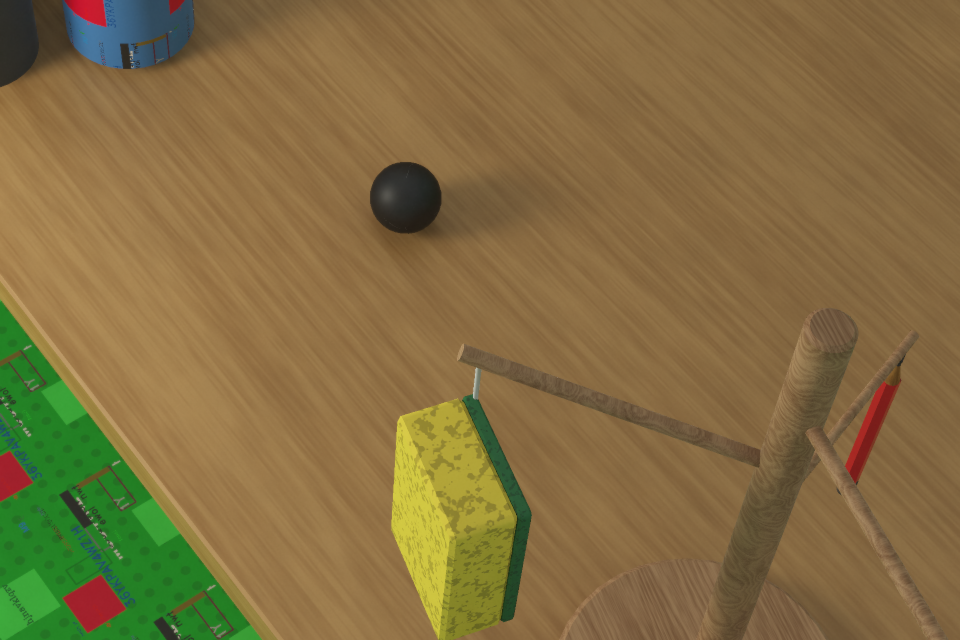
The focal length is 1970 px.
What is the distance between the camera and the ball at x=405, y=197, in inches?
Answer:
45.3 inches
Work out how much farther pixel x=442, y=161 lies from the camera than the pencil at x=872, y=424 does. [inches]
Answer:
9.9 inches
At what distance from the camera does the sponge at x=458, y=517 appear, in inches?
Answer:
31.1 inches
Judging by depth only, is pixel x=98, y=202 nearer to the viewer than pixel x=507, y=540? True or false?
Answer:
False
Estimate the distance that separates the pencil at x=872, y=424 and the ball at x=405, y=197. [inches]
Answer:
12.8 inches
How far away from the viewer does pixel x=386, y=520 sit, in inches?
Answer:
42.2 inches
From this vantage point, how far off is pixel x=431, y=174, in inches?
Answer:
45.9 inches
